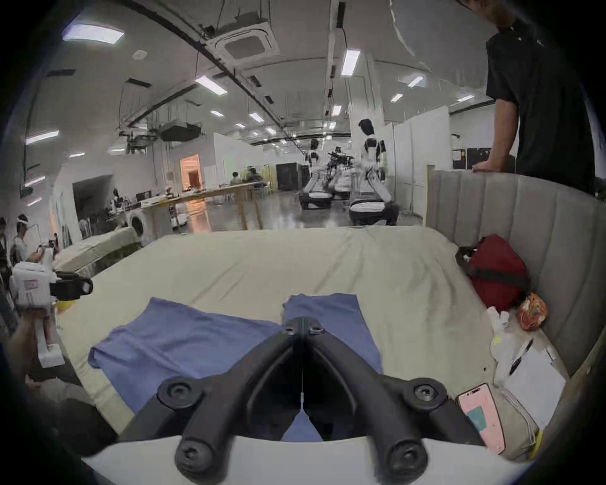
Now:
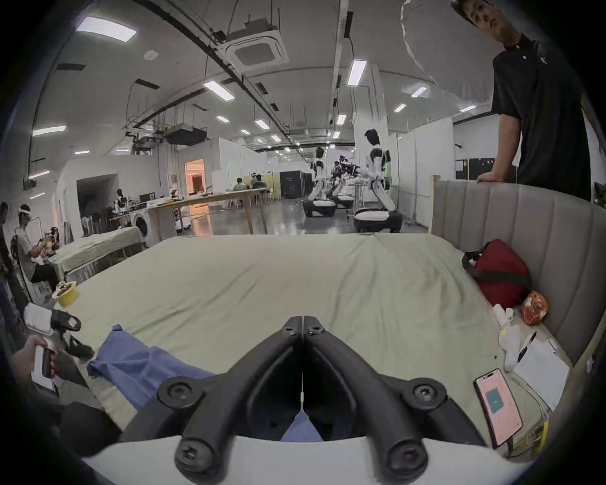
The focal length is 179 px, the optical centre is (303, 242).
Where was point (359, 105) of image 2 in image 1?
[354, 96]
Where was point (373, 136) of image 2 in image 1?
[367, 127]
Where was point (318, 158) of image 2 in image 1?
[313, 150]
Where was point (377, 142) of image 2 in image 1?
[371, 132]
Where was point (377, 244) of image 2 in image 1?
[366, 238]
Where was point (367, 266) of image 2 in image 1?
[354, 262]
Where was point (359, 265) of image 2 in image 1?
[346, 261]
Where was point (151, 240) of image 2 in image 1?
[147, 239]
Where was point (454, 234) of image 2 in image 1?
[448, 227]
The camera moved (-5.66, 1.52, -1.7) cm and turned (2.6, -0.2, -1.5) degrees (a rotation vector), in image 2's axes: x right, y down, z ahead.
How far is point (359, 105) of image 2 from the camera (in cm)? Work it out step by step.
Same point in image 1: (354, 96)
Lens distortion: too large to triangulate
Depth ≈ 458.3 cm
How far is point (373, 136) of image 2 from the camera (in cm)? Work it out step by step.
Same point in image 1: (367, 127)
Lens distortion: too large to triangulate
Depth ≈ 212.4 cm
